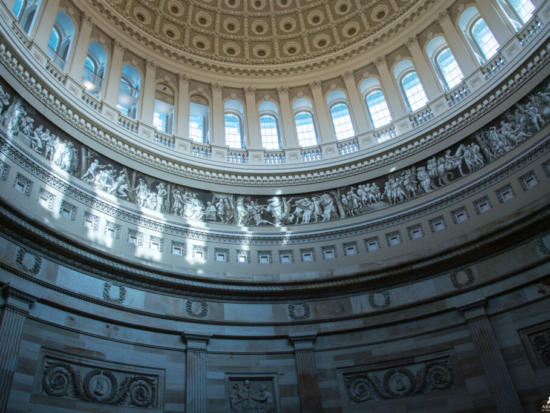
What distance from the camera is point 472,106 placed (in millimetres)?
19431

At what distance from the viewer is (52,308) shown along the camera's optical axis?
14.0 m

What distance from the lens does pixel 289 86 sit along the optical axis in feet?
83.9

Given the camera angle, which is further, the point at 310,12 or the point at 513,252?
the point at 310,12

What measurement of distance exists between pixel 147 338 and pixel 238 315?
3.44 metres

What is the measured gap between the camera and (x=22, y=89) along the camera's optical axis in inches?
625

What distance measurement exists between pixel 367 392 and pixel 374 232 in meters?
6.19

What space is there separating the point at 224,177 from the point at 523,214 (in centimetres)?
1165

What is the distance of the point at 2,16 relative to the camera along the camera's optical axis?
616 inches

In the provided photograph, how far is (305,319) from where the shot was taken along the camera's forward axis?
18.0 meters

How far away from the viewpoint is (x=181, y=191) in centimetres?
2009

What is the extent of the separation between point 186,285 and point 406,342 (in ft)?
25.9

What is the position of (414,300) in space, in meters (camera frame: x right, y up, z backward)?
(4.95, -3.35, -17.43)

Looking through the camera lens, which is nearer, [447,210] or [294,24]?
[447,210]

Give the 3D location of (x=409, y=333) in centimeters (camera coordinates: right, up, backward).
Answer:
(468, -440, -1698)

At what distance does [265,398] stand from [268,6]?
798 inches

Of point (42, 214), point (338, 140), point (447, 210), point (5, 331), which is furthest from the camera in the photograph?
point (338, 140)

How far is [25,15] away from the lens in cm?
1855

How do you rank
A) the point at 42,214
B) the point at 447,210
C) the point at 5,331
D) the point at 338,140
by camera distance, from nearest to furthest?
the point at 5,331 → the point at 42,214 → the point at 447,210 → the point at 338,140

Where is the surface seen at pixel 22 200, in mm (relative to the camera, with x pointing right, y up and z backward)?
(-7617, 174, -14439)

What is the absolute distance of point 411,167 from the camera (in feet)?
66.9

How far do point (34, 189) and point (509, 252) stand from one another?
50.8ft
